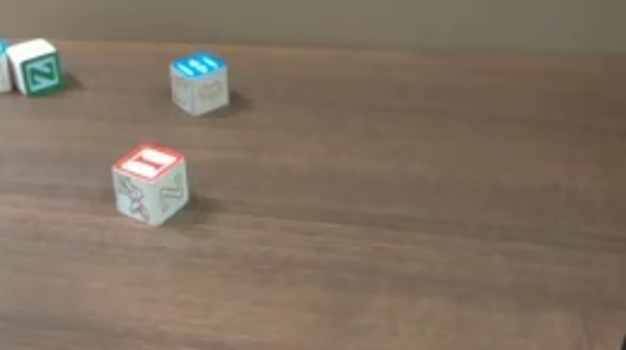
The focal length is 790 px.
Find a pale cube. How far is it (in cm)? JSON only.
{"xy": [151, 170], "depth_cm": 41.9}
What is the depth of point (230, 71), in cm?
59.6
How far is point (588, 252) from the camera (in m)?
0.38
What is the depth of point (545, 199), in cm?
42.5
